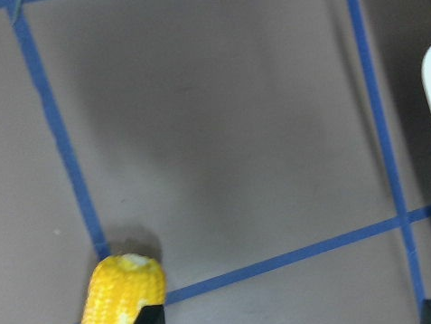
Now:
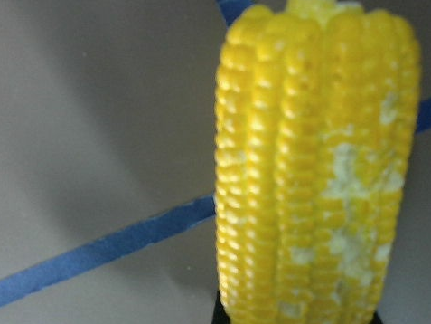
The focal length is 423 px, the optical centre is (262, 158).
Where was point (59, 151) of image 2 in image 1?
[5, 294]
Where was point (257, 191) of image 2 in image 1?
[92, 323]
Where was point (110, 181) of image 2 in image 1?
[28, 310]
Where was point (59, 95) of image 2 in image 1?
[11, 269]
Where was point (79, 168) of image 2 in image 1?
[13, 303]
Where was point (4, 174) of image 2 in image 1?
out of view
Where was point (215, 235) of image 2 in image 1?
out of view
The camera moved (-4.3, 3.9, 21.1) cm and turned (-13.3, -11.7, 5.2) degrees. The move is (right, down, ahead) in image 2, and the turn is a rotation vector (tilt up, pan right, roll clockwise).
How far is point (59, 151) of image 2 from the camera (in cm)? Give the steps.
In image 1: (5, 294)
Lens distortion: small
Without the rotation = (5, 294) rotated by (13.3, 11.7, -5.2) degrees = (128, 200)
Parallax in x = 128 - 59 = 69 px
Pixels from centre = 128 - 262 = -134 px
Depth = (focal length * move right - pixels from centre * move ahead) / parallax = (423 * (-4.3) - (-134) * 21.1) / 69 = (-1818.9 - (-2827.4)) / 69 = 1008.5 / 69 = 14.6 cm
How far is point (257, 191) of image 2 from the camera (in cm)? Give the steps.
In image 1: (92, 323)
Lens distortion: small
Without the rotation = (92, 323) rotated by (13.3, 11.7, -5.2) degrees = (203, 221)
Parallax in x = 203 - 257 = -54 px
Pixels from centre = 203 - 262 = -59 px
Depth = (focal length * move right - pixels from centre * move ahead) / parallax = (423 * (-4.3) - (-59) * 21.1) / (-54) = (-1818.9 - (-1244.9)) / (-54) = -574 / (-54) = 10.6 cm
